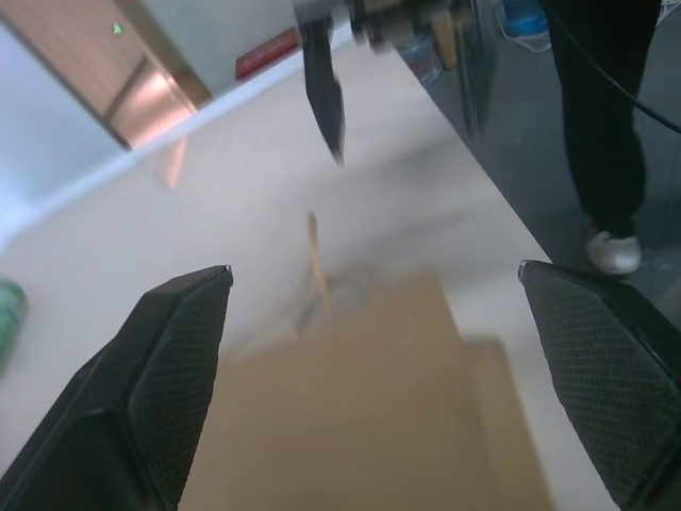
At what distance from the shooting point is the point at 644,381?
6.1 cm

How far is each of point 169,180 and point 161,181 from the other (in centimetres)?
2.1

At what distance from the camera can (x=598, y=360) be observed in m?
0.072

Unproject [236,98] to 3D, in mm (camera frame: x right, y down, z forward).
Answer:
(-175, -273, 711)

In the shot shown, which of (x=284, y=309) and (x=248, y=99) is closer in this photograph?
(x=284, y=309)

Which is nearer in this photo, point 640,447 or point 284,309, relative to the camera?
point 640,447

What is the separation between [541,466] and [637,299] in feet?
0.465

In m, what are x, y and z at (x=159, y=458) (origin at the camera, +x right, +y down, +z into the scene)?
(-0.027, 0.030, 0.063)

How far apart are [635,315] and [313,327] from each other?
234mm

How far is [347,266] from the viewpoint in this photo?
1.022 ft

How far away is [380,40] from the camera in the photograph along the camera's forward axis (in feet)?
0.719

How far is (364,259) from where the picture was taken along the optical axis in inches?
12.14

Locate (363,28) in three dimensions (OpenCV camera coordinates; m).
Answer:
(0.012, -0.120, 0.217)

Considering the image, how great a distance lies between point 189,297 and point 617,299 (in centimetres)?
7.5

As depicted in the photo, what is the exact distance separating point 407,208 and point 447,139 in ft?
0.271

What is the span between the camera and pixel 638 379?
62 millimetres

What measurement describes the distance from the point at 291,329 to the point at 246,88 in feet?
1.843

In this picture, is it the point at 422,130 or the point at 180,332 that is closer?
the point at 180,332

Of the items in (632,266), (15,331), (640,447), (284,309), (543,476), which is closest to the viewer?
(640,447)

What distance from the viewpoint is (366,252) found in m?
0.312

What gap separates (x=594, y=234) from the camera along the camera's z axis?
1055 millimetres

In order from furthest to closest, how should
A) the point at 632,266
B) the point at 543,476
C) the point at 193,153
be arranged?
the point at 632,266 → the point at 193,153 → the point at 543,476

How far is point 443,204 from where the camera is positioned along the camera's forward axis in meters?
0.309
